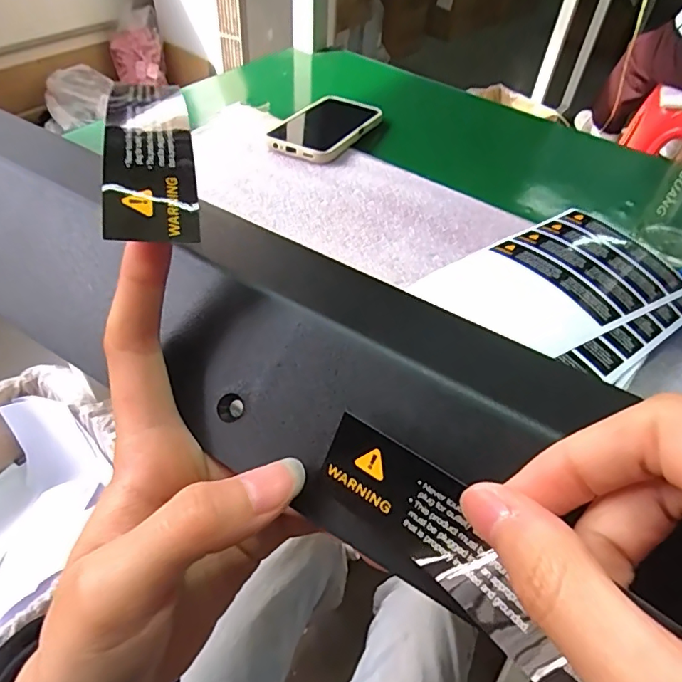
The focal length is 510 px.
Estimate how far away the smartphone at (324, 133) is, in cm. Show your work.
Edge pixels: (268, 143), (381, 112)
True span across the line of sight ~ 13.9 cm
Span in the image = sqrt((381 - 268)**2 + (143 - 112)**2) = 117 px
Distance = focal length * true span / span in the image = 510 * 13.9 / 117 = 60.6 cm
